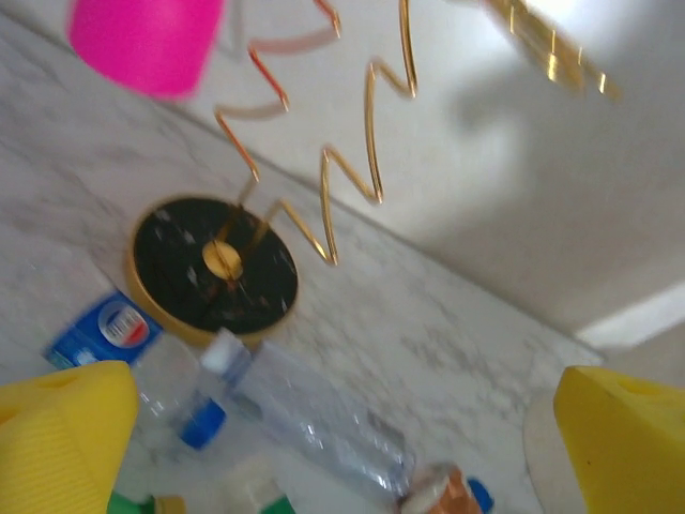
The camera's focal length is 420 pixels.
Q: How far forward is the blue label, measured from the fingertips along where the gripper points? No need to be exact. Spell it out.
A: Twelve centimetres.
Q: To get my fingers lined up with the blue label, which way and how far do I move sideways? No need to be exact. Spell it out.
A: Left by fourteen centimetres.
